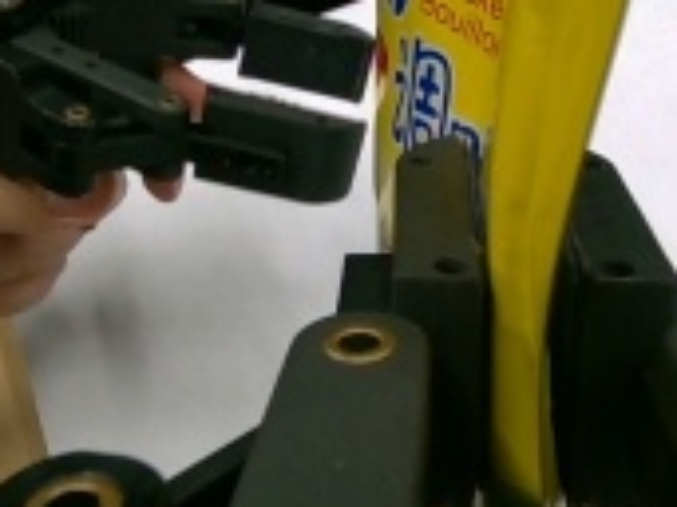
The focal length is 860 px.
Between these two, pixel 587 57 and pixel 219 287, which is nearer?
pixel 587 57

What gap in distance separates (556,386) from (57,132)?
14.1 centimetres

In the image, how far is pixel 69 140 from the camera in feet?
0.627

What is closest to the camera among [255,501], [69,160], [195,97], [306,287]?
[255,501]

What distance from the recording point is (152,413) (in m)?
0.289

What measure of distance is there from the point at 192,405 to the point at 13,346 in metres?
0.088

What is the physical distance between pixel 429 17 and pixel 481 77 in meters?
0.023

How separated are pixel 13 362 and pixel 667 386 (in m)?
0.302

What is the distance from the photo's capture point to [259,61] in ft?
0.880

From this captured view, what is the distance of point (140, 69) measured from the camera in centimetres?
26.1

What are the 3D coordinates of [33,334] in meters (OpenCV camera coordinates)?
(-0.109, 0.029, 0.327)

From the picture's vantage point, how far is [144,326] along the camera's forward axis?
0.321 meters

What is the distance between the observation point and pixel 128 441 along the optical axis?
0.283 m

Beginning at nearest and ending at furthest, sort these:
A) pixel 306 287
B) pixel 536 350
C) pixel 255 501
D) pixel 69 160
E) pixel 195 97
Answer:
pixel 255 501
pixel 536 350
pixel 69 160
pixel 195 97
pixel 306 287

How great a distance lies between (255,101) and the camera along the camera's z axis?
208mm

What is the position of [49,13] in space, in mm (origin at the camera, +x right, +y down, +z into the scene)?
(-77, -64, 233)

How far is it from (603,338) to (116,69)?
157 millimetres

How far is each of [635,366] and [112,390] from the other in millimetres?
248

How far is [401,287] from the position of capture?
0.255 ft

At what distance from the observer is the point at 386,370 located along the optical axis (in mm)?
69

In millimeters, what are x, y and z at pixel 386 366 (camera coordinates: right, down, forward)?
(4, 9, 69)

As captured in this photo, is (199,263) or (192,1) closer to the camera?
(192,1)

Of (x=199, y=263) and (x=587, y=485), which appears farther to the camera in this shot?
(x=199, y=263)
